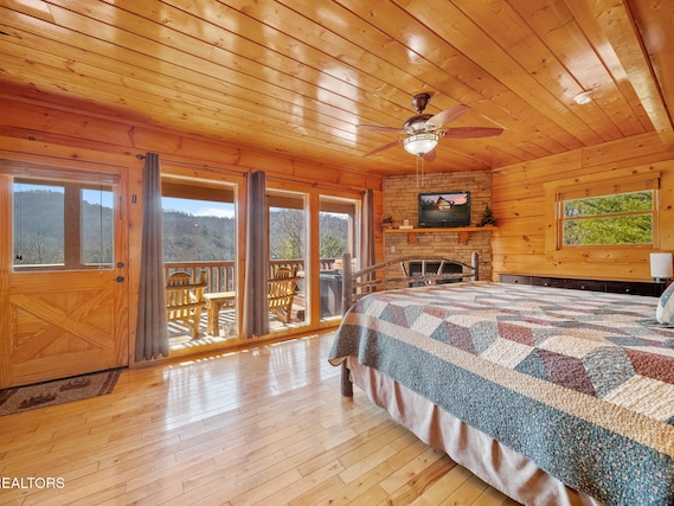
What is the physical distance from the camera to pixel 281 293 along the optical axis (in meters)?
4.41

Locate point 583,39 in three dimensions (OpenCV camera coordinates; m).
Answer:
(1.56, -1.35, 1.84)

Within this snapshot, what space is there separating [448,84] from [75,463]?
11.6 ft

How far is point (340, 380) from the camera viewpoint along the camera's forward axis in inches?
101

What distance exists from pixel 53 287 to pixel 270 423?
2.40 meters

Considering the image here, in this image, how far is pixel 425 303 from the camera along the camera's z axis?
190cm

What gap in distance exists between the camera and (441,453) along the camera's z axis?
1.73 metres

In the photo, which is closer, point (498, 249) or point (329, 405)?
point (329, 405)

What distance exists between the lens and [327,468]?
5.28 ft

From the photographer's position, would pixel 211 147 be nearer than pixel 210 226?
Yes

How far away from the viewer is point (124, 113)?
2800 millimetres

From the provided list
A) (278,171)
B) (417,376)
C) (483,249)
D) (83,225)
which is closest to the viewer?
(417,376)

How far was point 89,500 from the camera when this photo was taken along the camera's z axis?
4.59 feet

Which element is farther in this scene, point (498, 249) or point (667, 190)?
point (498, 249)

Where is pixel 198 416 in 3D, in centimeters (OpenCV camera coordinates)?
(-101, 119, 211)

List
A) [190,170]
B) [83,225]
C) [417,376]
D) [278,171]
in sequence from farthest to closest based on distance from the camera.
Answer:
1. [278,171]
2. [190,170]
3. [83,225]
4. [417,376]

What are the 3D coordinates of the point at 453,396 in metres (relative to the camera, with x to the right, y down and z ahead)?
(0.59, 0.73, 1.48)

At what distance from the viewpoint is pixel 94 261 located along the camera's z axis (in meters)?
2.86

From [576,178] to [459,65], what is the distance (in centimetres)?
300

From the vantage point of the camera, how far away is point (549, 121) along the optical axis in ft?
9.99

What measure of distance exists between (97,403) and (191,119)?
105 inches

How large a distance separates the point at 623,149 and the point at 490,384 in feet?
13.2

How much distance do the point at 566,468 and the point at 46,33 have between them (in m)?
3.41
